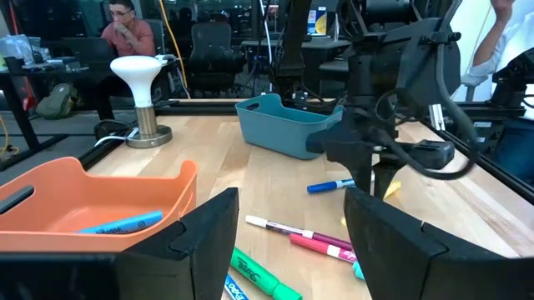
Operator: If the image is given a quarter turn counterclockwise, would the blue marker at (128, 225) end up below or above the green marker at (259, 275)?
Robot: below
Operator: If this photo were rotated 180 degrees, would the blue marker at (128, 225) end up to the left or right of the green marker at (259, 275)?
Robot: right
